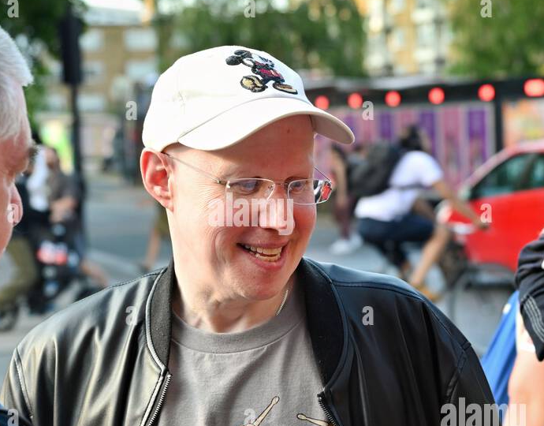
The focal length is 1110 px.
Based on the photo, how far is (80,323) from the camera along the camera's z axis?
2.26 metres

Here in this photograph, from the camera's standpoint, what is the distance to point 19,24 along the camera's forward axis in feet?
71.6

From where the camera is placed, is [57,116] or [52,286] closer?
[52,286]

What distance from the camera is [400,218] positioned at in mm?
11963

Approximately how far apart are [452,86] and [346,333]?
18.0m

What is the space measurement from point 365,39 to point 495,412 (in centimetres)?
4082

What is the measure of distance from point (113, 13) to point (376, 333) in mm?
67401

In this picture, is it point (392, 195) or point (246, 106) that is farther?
point (392, 195)

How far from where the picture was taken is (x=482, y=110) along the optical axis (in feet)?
64.4

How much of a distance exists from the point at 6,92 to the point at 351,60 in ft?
134

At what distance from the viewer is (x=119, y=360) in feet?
7.11

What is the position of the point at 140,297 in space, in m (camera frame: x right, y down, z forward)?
(-0.27, 0.17, 2.27)

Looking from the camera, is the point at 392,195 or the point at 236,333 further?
the point at 392,195

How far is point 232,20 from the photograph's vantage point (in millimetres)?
37597

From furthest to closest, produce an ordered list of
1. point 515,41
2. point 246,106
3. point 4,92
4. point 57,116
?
point 57,116
point 515,41
point 246,106
point 4,92

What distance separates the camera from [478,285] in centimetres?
1282

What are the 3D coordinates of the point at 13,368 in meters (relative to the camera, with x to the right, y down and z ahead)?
(-0.54, 0.32, 2.29)

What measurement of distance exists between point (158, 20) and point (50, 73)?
13.6m

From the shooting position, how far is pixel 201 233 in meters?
2.15

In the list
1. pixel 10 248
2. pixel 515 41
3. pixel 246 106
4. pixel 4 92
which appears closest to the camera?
pixel 4 92

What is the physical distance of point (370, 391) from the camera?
2.08 m

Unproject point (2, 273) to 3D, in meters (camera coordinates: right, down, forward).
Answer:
(-3.17, 0.71, 13.06)

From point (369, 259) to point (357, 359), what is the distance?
15.2m
